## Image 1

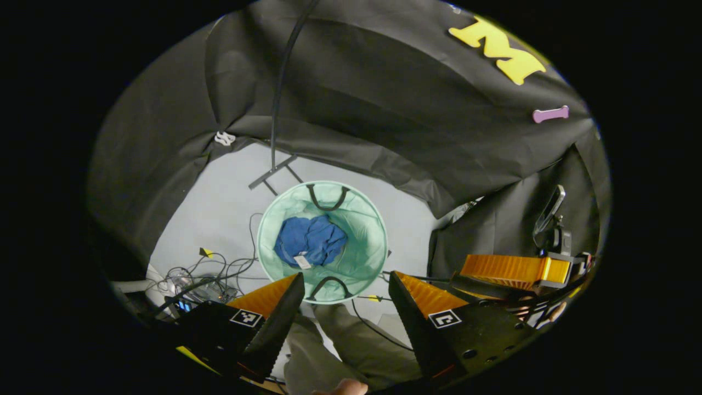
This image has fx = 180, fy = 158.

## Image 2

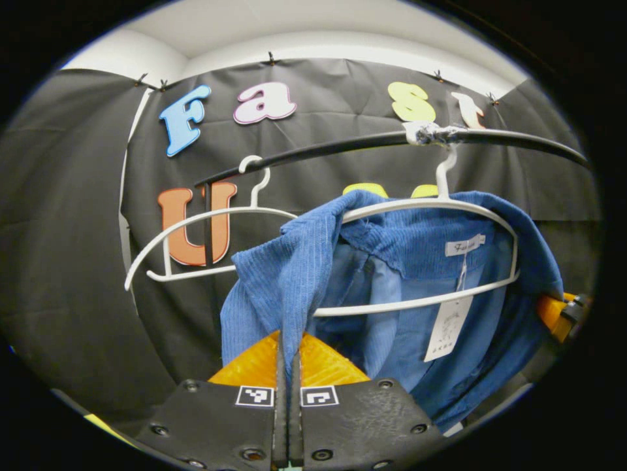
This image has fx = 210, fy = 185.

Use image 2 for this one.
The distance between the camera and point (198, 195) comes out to 0.554 meters.
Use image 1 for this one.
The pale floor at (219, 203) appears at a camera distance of 0.694 meters.
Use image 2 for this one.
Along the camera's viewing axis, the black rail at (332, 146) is 0.203 meters out.
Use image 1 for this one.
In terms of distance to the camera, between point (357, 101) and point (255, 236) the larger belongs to point (255, 236).
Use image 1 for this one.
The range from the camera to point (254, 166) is 0.806 meters.
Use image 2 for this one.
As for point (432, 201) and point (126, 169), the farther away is point (126, 169).
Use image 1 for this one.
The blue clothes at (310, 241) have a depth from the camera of 0.551 meters.
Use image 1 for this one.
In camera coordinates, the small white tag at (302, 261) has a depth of 0.526 meters.
